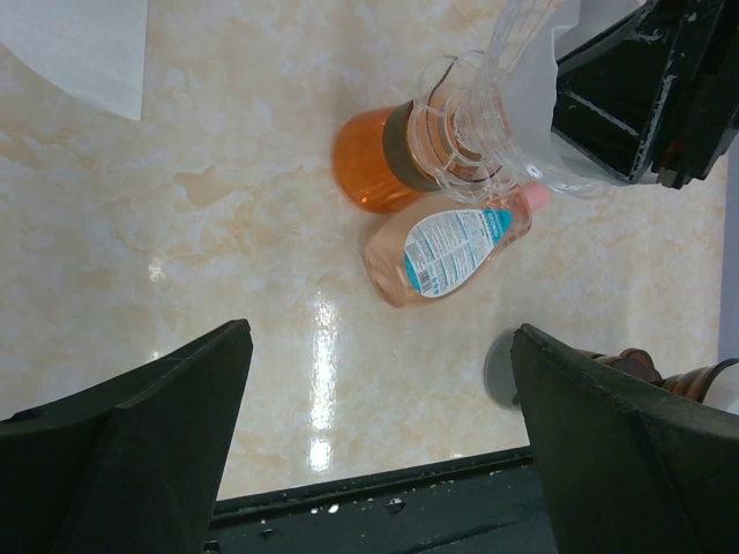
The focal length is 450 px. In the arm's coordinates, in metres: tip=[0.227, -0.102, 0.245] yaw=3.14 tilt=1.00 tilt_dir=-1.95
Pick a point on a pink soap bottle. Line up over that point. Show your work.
Pink soap bottle: pixel (424, 254)
Spot straight below the gripper: (234, 308)
Error right in the image ≈ 0.142 m
Error up in the image ≈ 0.044 m
Image right, in the arm's axes = (cos(yaw), sin(yaw)) = (cos(3.14), sin(3.14)) = (-1.000, 0.002)
Image up, in the arm's axes = (-sin(yaw), cos(yaw)) = (-0.002, -1.000)
Move = error right × image right + error up × image up = 0.142 × (-1.000, 0.002) + 0.044 × (-0.002, -1.000) = (-0.142, -0.044) m
Target = tip + move = (0.227, -0.102) + (-0.142, -0.044) = (0.085, -0.146) m
Distance to move = √((-0.142)² + (-0.044)²) = 0.149 m
Lined up before the move (within 0.02 m)? 0.149 ≥ 0.02, so no
